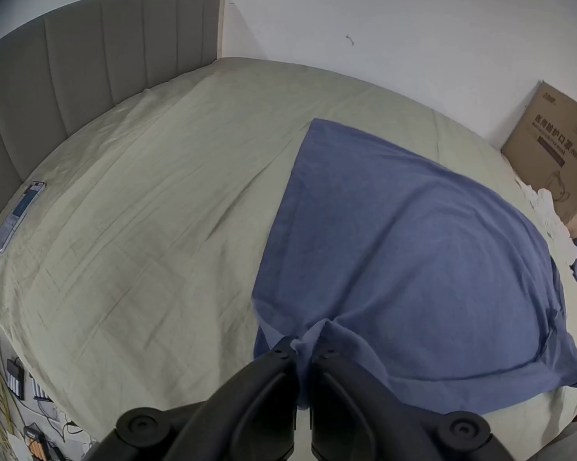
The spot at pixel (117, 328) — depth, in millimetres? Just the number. 146
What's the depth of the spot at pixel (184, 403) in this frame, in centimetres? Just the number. 12.2
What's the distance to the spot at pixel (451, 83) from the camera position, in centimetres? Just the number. 67.6
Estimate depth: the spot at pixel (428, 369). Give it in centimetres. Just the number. 15.5
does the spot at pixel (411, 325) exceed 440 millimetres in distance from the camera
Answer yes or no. no
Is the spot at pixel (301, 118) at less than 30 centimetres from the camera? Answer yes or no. no
